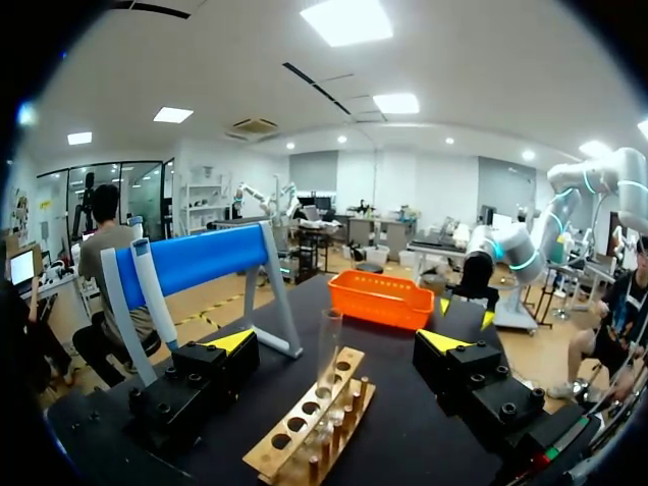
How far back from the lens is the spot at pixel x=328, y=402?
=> 0.205m
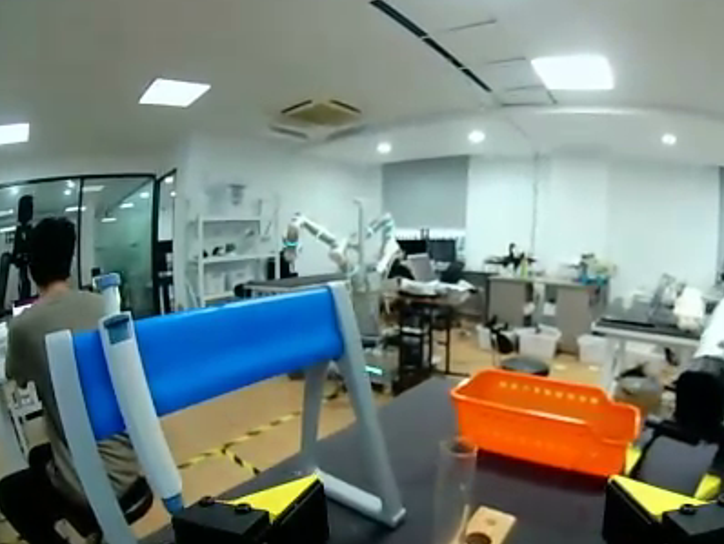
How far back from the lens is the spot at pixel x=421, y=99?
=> 3.742m
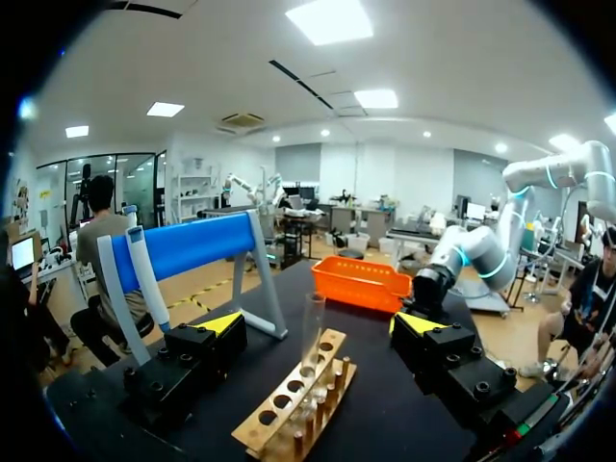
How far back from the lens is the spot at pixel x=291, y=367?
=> 0.329m
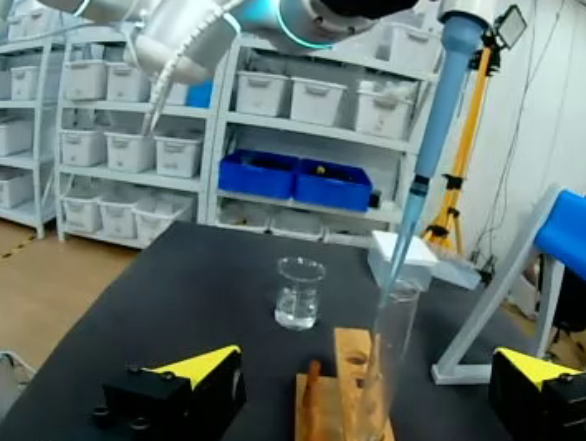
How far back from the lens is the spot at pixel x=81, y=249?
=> 2.123m
